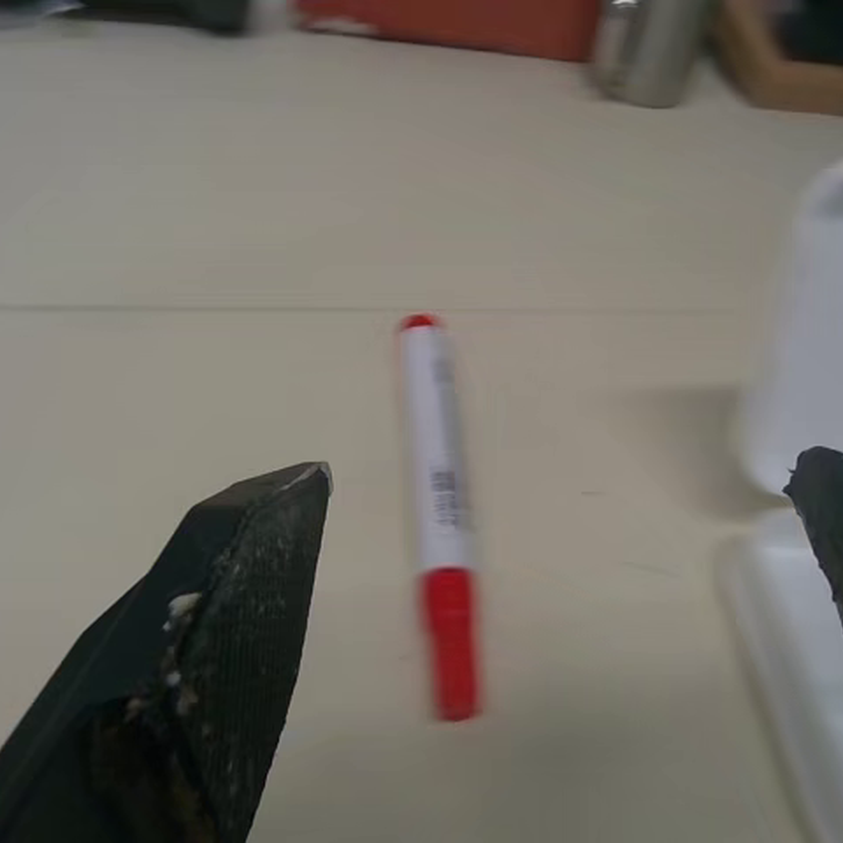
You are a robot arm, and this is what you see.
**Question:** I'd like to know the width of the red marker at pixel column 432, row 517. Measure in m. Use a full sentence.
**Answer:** Width-wise, the red marker at pixel column 432, row 517 comes in at 0.016 m.

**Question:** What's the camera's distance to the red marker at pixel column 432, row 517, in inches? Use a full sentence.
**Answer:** Along the camera's viewing axis, the red marker at pixel column 432, row 517 is 8.2 in out.

